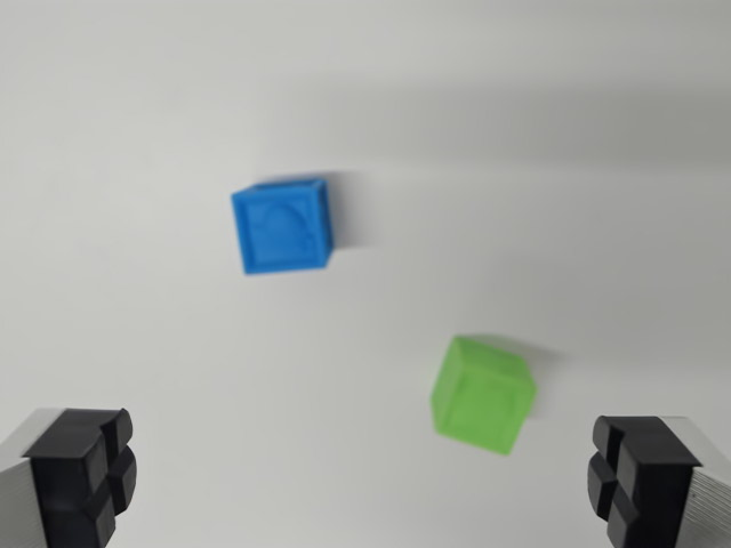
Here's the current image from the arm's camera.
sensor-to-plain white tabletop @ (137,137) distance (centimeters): 40.7
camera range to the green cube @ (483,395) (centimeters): 38.8
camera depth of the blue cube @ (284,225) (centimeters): 36.9
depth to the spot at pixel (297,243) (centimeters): 37.2
